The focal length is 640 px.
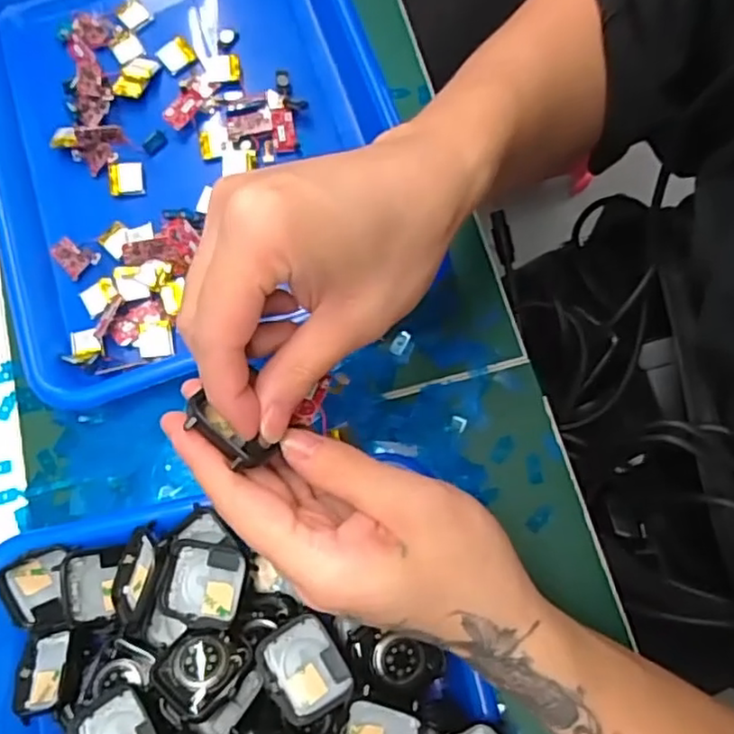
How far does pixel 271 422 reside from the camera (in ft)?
0.784

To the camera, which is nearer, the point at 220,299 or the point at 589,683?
the point at 220,299

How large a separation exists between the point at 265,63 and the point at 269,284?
0.943 feet

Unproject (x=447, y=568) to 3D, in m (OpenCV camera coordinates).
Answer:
(0.028, 0.071, 0.223)

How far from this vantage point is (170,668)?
29.0cm

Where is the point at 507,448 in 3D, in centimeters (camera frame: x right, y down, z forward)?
(7.8, 4.6, 36.3)

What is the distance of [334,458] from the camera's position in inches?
9.62

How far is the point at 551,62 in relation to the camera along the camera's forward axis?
32.0 cm

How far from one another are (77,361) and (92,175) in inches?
5.07

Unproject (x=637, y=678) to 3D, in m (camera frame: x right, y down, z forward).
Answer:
(0.107, 0.124, 0.255)

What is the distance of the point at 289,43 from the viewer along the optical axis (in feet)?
1.431

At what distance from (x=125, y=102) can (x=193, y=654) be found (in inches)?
13.45

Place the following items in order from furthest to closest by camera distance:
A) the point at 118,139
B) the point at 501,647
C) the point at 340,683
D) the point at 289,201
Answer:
the point at 118,139
the point at 340,683
the point at 501,647
the point at 289,201

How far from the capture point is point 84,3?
0.472m

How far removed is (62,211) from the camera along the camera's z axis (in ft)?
1.320

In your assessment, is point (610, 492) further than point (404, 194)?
Yes

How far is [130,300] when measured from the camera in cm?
38.1

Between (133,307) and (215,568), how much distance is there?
0.166 metres

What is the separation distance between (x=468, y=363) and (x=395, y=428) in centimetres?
5.7

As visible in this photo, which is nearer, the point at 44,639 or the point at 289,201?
the point at 289,201

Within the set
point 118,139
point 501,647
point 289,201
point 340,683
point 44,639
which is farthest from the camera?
point 118,139

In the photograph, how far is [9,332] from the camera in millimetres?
389
